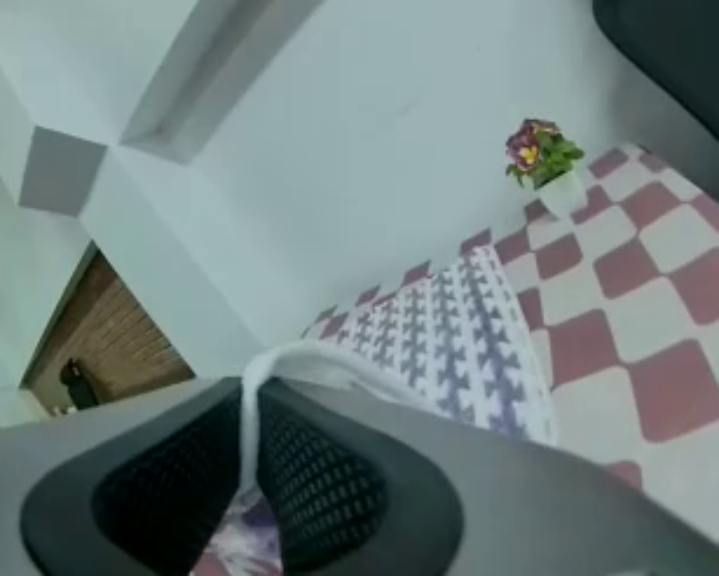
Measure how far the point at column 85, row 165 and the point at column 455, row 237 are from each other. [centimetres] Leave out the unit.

101.4

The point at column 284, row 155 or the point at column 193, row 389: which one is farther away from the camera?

point at column 284, row 155

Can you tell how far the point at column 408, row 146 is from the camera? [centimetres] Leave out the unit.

72.5

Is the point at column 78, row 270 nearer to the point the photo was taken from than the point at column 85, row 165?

no

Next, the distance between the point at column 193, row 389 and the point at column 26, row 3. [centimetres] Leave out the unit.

135.0

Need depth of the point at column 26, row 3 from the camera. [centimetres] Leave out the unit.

52.4

